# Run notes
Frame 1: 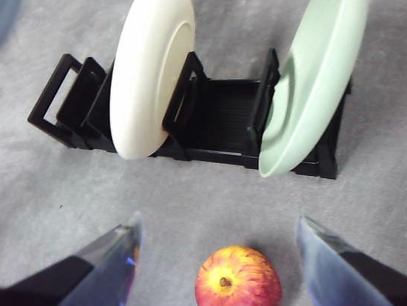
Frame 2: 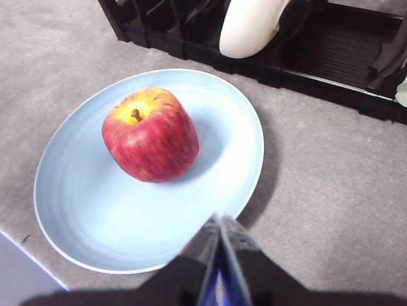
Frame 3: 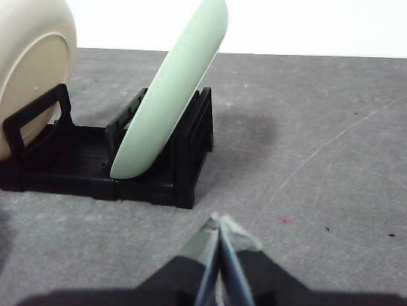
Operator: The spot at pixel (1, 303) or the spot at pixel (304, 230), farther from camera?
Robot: The spot at pixel (304, 230) is further away.
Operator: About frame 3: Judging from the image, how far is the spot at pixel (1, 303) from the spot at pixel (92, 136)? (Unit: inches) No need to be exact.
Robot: About 9 inches.
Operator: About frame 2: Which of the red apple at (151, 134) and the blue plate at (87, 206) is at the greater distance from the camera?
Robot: Farther: the blue plate
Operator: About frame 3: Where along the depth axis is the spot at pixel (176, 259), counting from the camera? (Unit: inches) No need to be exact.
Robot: Depth: 4 inches.
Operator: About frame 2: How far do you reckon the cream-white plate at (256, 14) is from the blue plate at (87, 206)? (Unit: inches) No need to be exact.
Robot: Around 8 inches, point to point.
